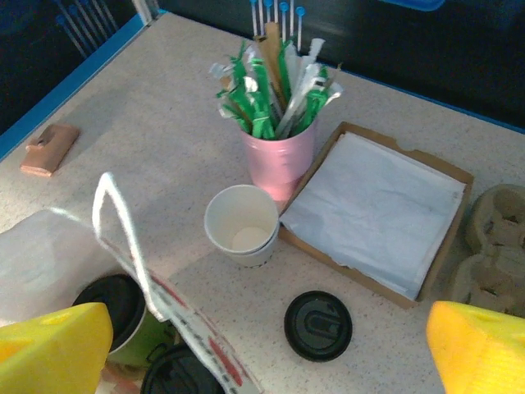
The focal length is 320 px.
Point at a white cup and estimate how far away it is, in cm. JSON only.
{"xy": [242, 226], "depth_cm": 48.1}
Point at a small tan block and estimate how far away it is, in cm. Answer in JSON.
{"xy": [49, 148], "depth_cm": 60.0}
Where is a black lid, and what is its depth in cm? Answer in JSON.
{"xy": [319, 326], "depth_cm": 41.0}
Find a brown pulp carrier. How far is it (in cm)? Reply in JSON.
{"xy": [496, 247], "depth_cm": 40.0}
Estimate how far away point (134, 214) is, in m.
0.541
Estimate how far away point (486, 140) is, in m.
0.548
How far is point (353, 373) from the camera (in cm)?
40.8
